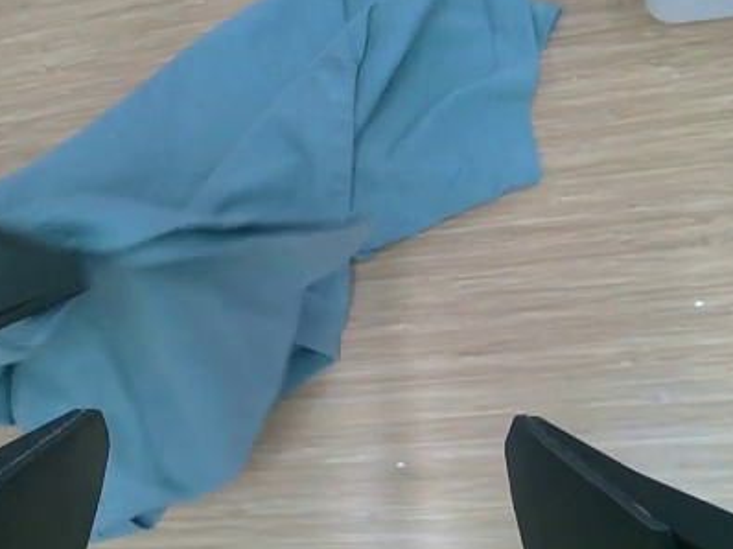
<question>hmm, the blue cloth at (350, 113)... left of my hand or right?</question>
<answer>right</answer>
<question>I want to know how far the blue cloth at (350, 113) is from the camera.</question>
<answer>42.4 cm</answer>
